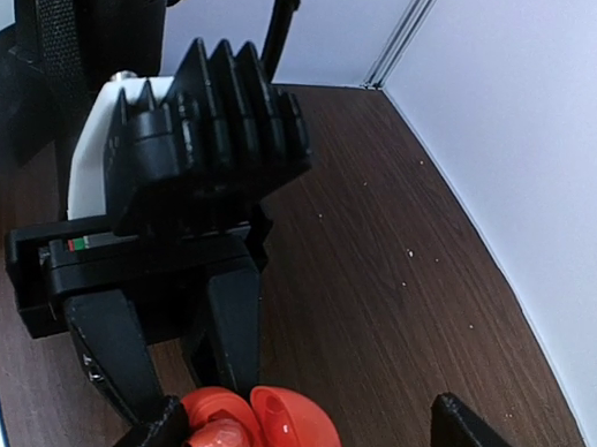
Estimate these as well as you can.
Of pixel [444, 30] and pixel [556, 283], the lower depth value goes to pixel [556, 283].
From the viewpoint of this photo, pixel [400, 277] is 510 mm away.
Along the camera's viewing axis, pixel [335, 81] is 794 mm out.
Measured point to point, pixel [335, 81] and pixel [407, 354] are 582 mm apart.
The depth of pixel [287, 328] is 411 mm.
